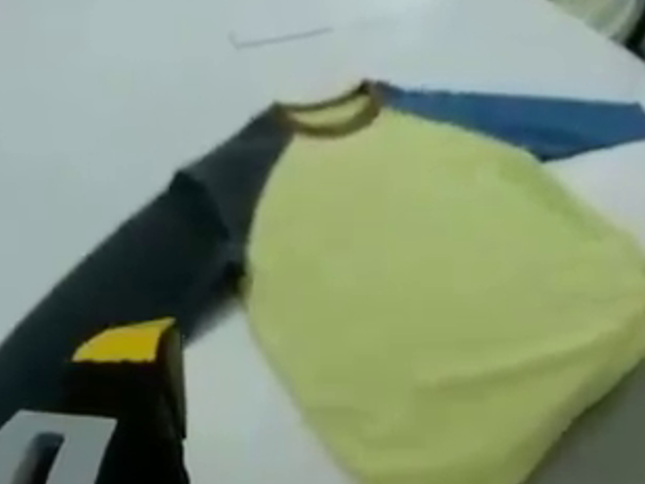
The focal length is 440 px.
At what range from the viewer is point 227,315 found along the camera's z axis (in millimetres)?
338

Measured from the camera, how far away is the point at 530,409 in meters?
0.292

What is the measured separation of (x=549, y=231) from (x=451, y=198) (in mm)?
105

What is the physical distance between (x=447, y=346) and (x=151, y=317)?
226 mm

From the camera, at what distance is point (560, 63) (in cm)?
62.0

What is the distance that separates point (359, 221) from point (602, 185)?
296mm

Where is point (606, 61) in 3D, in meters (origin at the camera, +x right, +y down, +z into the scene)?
(0.517, -0.320, 0.646)

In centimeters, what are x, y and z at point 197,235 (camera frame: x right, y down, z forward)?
(-10.8, -0.2, 37.7)

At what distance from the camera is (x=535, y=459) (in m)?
0.270

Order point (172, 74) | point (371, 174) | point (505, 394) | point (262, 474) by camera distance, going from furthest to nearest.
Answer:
point (172, 74) → point (371, 174) → point (505, 394) → point (262, 474)

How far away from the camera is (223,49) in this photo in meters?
0.565

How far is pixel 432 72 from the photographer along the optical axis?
0.565 meters

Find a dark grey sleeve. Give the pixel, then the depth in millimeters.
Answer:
(118, 292), 337 millimeters

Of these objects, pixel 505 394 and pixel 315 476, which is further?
pixel 505 394

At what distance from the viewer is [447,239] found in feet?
1.282

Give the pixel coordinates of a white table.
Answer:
(3, 110)

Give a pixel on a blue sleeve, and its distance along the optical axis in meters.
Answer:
(537, 122), 0.506 meters

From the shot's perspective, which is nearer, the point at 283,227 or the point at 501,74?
the point at 283,227

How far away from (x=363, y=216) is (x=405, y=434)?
0.197 m

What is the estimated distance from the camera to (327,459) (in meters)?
0.275
